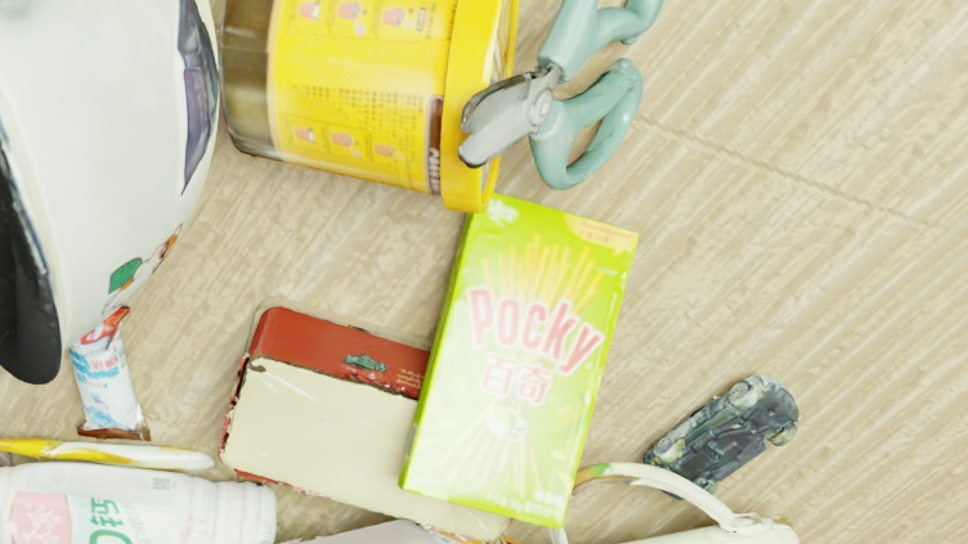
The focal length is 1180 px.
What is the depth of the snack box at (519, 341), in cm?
59.8
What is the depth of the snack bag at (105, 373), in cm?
67.3
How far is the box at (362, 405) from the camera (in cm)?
65.0
